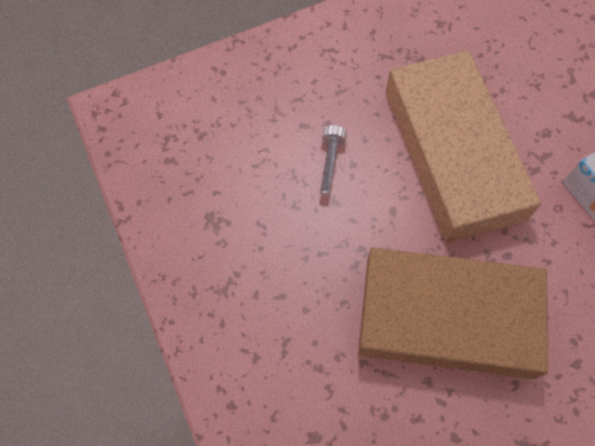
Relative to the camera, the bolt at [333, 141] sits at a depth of 14 inches.
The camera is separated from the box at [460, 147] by 13 inches.
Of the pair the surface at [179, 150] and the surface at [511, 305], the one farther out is the surface at [179, 150].
